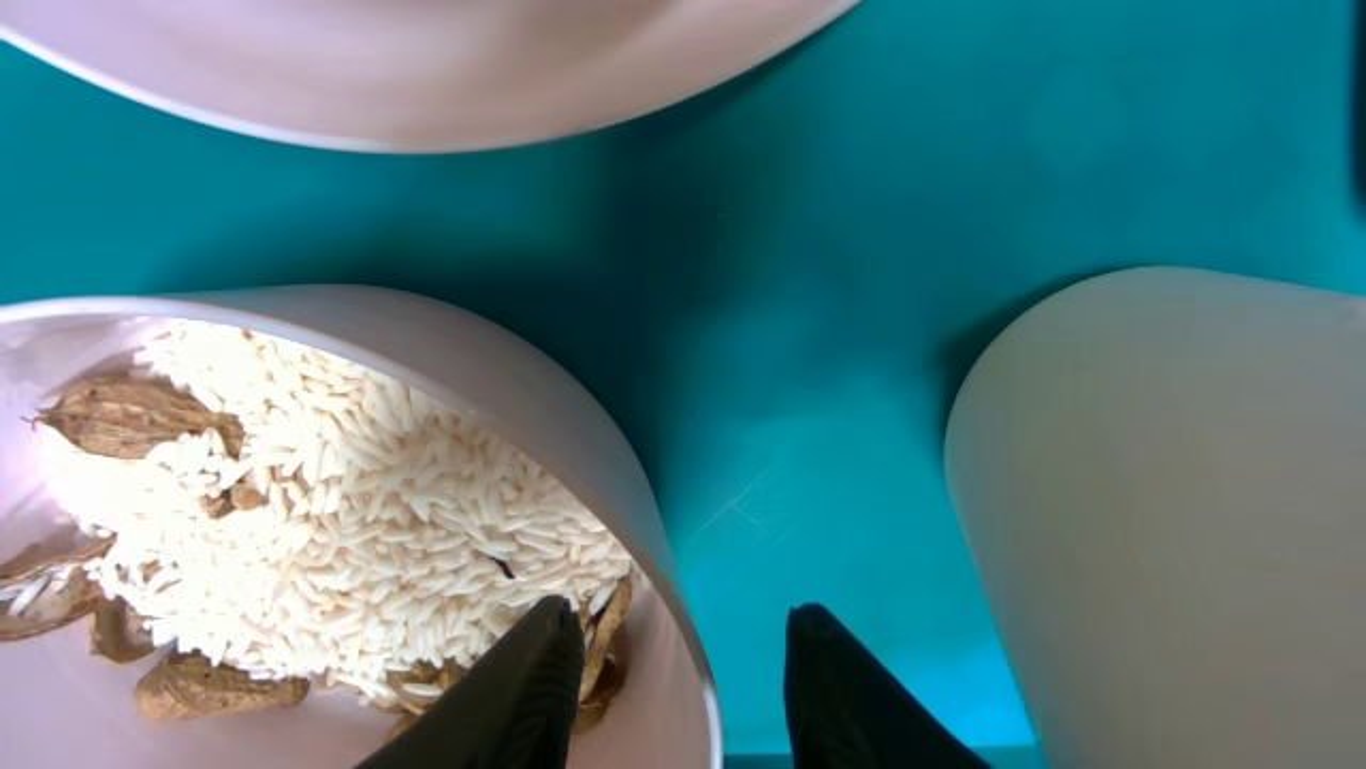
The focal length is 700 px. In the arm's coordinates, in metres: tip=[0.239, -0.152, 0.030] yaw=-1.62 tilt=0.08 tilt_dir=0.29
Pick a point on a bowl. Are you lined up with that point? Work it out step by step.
Bowl: at (54, 695)
Spot straight below the gripper: (685, 493)
Offset right in the image ~ -0.102 m
Offset up in the image ~ -0.024 m
Image right, in the arm's axes = (cos(yaw), sin(yaw)) = (cos(-1.62), sin(-1.62)) = (-0.049, -0.999)
Image up, in the arm's axes = (-sin(yaw), cos(yaw)) = (0.999, -0.049)
Move = offset right * image right + offset up * image up = -0.102 * (-0.049, -0.999) + (-0.024) * (0.999, -0.049) = (-0.019, 0.103) m
New position = tip + move = (0.239, -0.152) + (-0.019, 0.103) = (0.220, -0.049) m
Length of the move = sqrt((-0.019)**2 + 0.103**2) = 0.105 m
Lined up (within 0.02 m)? 0.105 >= 0.02, so no
